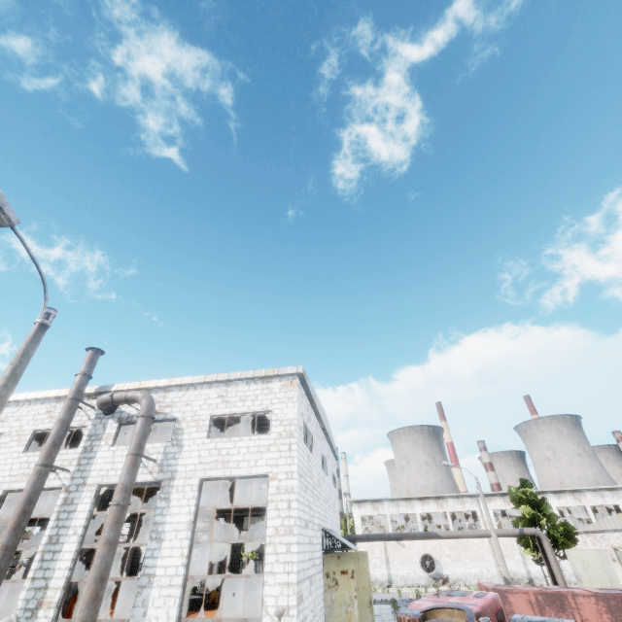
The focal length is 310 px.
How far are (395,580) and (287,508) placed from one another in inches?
1635

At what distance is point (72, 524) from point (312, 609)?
995 cm

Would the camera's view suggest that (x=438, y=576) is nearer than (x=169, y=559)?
No

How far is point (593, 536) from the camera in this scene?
22.8 meters

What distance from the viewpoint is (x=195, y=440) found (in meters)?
13.5

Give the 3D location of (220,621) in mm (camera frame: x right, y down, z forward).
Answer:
(-2915, 9961, 9977)

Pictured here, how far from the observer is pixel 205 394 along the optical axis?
14.7 meters

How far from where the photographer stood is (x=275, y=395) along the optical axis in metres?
14.1

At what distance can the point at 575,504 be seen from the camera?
41.8 meters

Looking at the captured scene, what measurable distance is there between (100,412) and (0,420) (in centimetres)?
558

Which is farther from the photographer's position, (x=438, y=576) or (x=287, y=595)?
(x=438, y=576)

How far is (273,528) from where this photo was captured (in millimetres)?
11117

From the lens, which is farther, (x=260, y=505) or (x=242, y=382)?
(x=242, y=382)

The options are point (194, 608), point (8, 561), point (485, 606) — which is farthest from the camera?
point (194, 608)

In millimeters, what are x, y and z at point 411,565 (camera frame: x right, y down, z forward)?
(13200, 33351, 40812)

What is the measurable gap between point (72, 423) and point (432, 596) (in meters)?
16.8

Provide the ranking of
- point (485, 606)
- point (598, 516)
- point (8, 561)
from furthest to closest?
point (598, 516) > point (8, 561) > point (485, 606)

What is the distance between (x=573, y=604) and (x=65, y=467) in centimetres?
2017

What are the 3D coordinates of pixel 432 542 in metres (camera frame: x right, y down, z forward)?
(16.39, 31.14, 41.78)

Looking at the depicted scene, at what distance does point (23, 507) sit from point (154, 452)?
461 centimetres

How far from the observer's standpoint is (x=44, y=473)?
12570mm

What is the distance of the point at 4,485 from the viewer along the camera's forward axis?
13648 millimetres

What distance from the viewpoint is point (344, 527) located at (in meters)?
62.3
